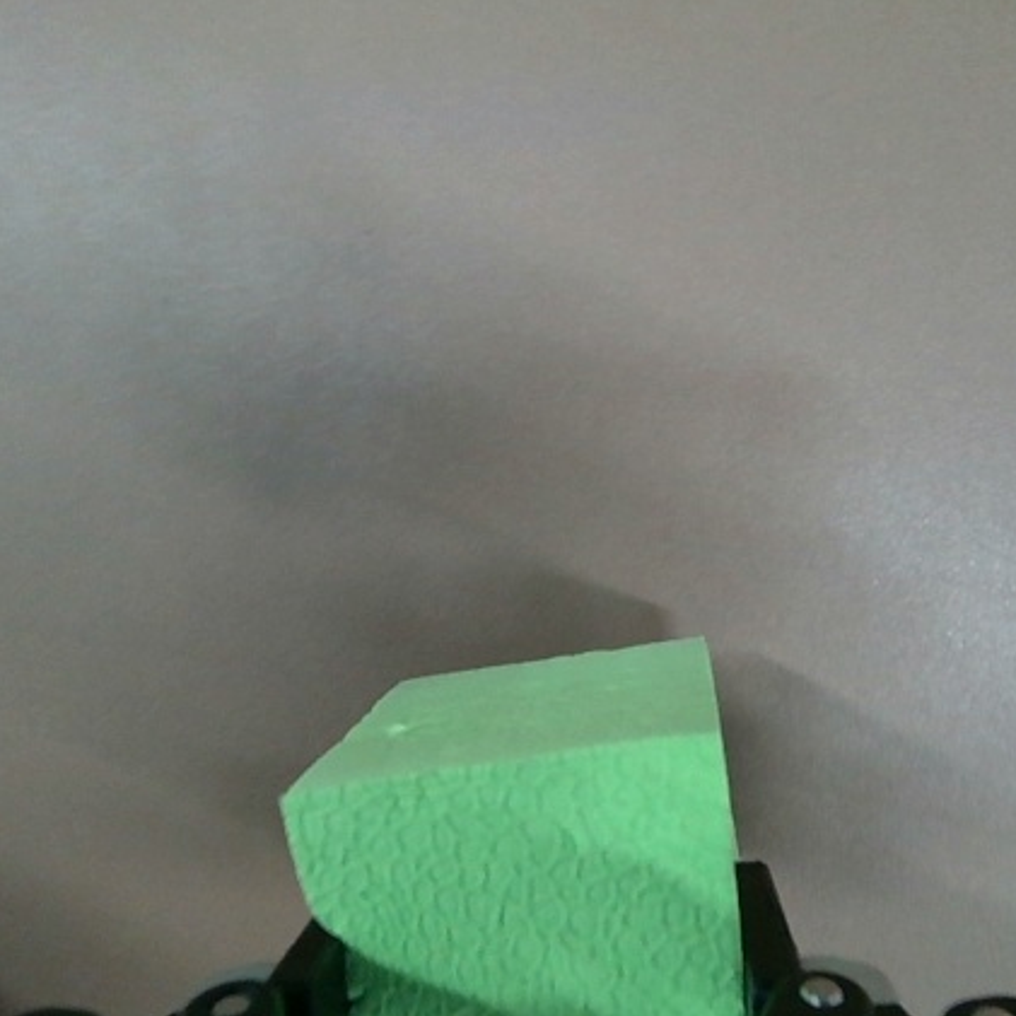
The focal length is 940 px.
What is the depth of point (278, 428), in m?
0.20
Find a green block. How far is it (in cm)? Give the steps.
Pixel: (512, 843)
Edges: (339, 936), (731, 880)
Apparent span = sqrt((731 - 339)^2 + (936 - 880)^2) = 396 px
True span: about 5.6 cm
Depth = focal length * true span / apparent span = 940 * 5.6 / 396 = 13.3 cm
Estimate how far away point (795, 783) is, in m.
0.20
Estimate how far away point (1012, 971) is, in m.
0.20
